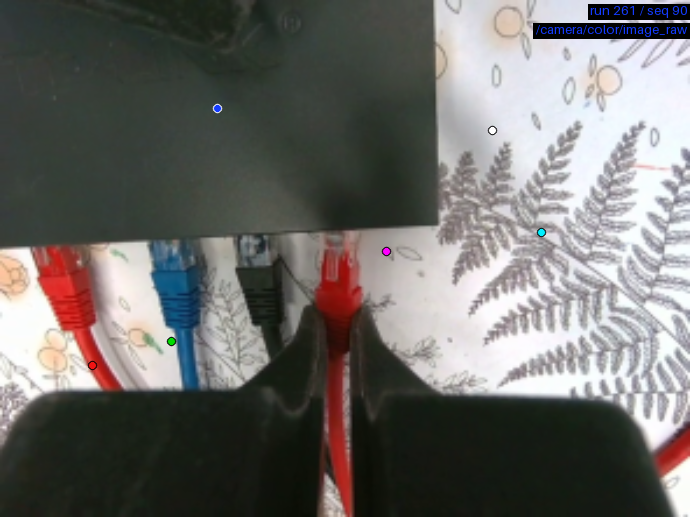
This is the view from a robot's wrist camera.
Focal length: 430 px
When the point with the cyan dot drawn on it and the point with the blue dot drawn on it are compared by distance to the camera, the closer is the point with the blue dot drawn on it.
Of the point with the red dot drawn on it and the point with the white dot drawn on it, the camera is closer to the point with the white dot drawn on it.
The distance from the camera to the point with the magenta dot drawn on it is 14.5 cm.
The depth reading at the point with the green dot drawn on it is 16.5 cm.
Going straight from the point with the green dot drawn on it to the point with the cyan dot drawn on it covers 14.1 cm.
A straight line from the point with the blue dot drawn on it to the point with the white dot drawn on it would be 8.1 cm long.
